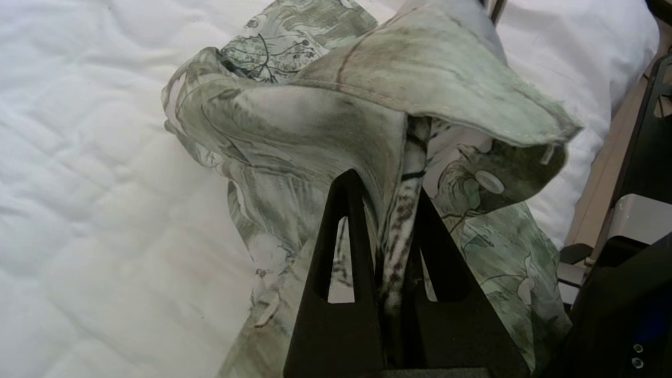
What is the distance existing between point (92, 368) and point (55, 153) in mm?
205

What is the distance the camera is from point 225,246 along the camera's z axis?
1.235ft

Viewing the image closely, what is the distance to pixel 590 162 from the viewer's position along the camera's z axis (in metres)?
0.448

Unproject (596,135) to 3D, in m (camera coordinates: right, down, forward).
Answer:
(0.299, -0.061, 0.454)

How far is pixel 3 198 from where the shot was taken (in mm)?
365

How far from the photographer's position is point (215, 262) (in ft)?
1.221

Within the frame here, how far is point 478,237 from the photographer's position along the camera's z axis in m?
0.384

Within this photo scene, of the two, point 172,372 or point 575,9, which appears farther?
point 575,9

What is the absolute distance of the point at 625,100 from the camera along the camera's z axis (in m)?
0.491

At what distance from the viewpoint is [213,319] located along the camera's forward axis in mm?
355

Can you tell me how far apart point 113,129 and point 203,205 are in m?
0.122

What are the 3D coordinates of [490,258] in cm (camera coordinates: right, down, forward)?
(15.0, 6.7, 38.2)

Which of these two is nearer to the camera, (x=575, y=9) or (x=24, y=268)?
(x=24, y=268)

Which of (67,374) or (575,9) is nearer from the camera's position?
(67,374)

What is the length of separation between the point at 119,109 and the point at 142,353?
9.42 inches

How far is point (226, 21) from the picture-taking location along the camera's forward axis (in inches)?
17.93

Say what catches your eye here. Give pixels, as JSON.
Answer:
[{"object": "fabric", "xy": [324, 116]}]

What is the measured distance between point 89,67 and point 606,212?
1.920 ft
